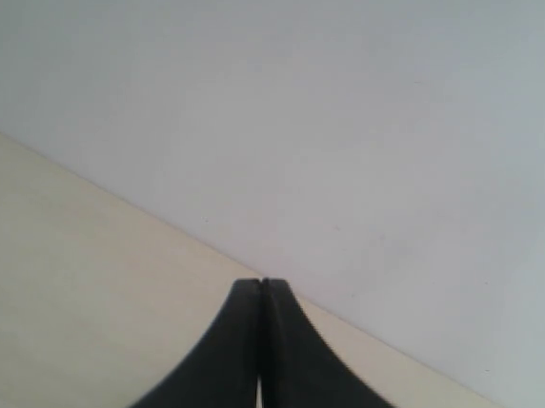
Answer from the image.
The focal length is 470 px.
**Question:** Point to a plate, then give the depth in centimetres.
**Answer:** This photo doesn't show any plate.

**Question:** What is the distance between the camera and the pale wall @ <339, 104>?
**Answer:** 58.1 cm.

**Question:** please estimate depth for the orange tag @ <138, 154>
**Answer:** I can't answer that: there isn't an orange tag in the photo.

